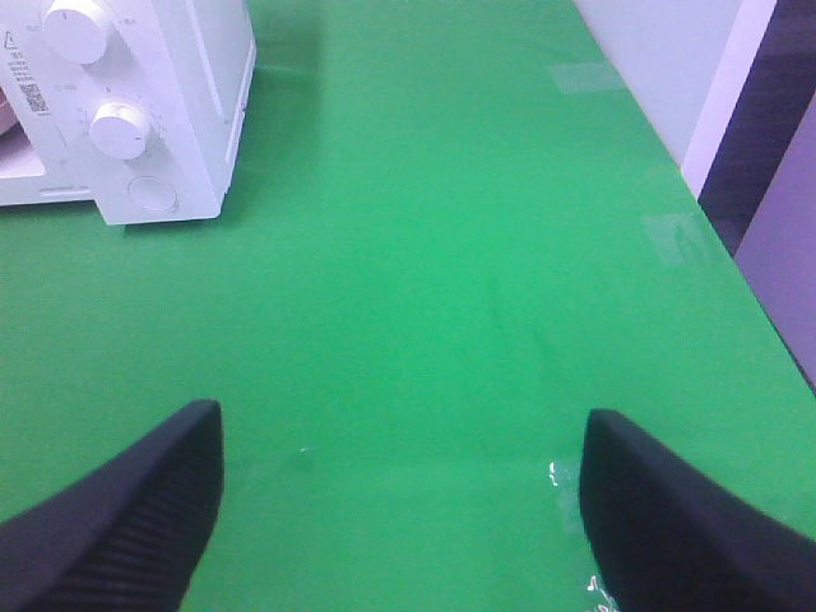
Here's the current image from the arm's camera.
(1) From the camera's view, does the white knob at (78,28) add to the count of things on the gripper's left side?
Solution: Yes
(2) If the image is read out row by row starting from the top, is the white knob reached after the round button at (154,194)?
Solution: No
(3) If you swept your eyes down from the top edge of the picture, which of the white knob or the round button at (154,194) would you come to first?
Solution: The white knob
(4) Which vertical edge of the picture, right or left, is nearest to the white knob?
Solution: Left
